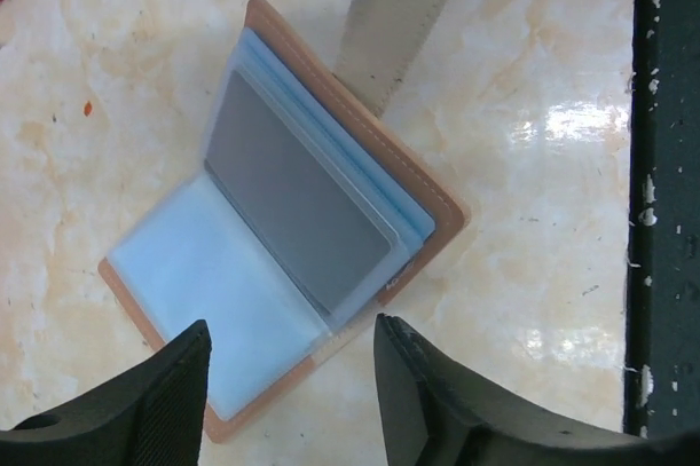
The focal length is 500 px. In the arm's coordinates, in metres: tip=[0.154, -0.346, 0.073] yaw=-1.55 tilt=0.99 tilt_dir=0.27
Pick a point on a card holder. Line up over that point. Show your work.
Card holder: at (278, 247)
Where the gripper would land: (344, 323)
Gap right in the picture: about -0.027 m
Gap up in the picture: about 0.032 m
Picture right, in the arm's axes = (cos(yaw), sin(yaw)) = (cos(-1.55), sin(-1.55)) = (0.021, -1.000)
Picture up, in the arm's axes = (-sin(yaw), cos(yaw)) = (1.000, 0.021)
Move = gap right * picture right + gap up * picture up = -0.027 * (0.021, -1.000) + 0.032 * (1.000, 0.021) = (0.031, 0.028) m
New position = tip + move = (0.154, -0.346) + (0.031, 0.028) = (0.185, -0.318) m
Distance to move = sqrt(0.031^2 + 0.028^2) = 0.042 m
Lined up to begin with (within 0.02 m)? 0.042 >= 0.02, so no
